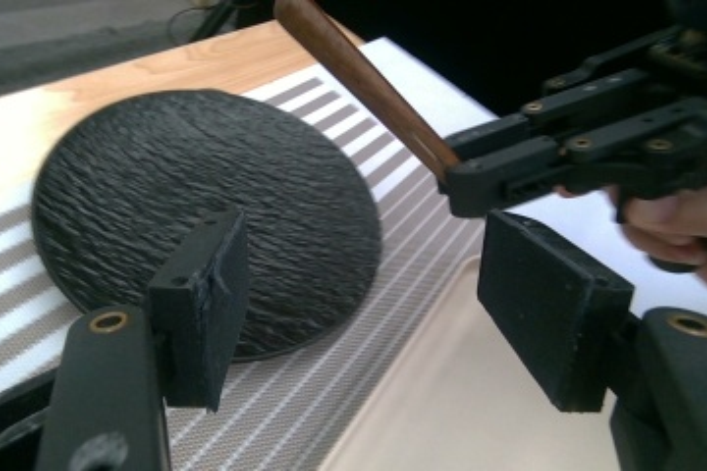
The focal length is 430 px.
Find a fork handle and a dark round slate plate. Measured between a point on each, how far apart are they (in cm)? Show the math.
Fork handle: at (356, 73), depth ≈ 13.6 cm
Dark round slate plate: at (199, 165), depth ≈ 29.1 cm
Difference in the image plane ≈ 9.5 cm
Depth difference = 29.1 - 13.6 = 15.5 cm
Distance = √(difference in the image plane² + depth difference²) = √(9.5² + 15.5²) = 18.2 cm
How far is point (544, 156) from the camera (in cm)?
15.5
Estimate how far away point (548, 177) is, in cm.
15.6
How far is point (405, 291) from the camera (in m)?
0.296
